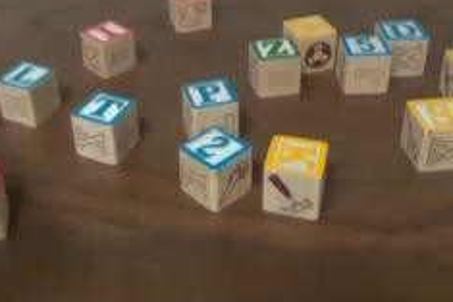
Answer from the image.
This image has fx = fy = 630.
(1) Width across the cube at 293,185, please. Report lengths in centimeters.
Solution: 2.9 centimeters
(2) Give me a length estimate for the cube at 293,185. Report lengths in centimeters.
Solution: 4.1 centimeters
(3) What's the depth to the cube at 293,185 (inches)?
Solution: 12.8 inches
